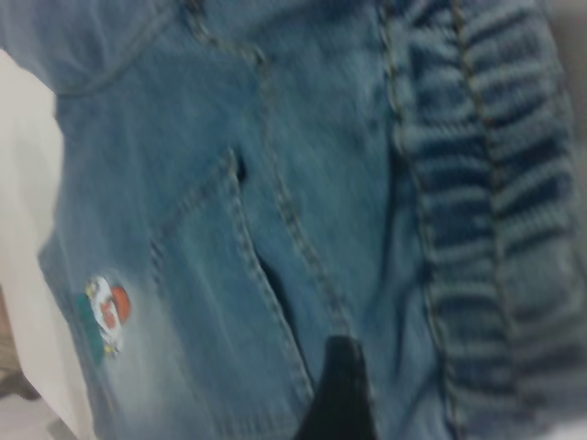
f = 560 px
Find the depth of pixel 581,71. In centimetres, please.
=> That's 13.9 cm.
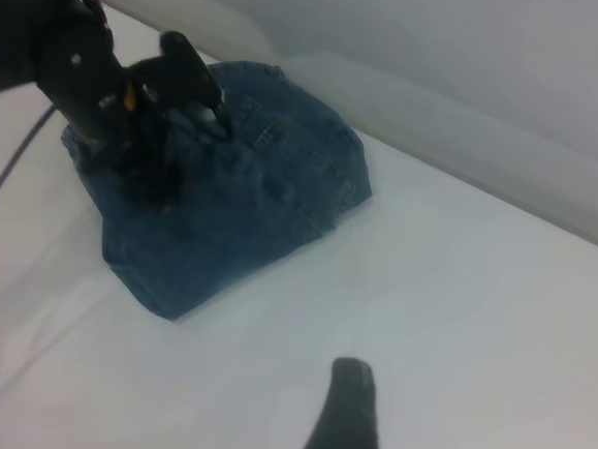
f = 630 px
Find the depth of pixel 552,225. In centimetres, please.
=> That's 67.5 cm.
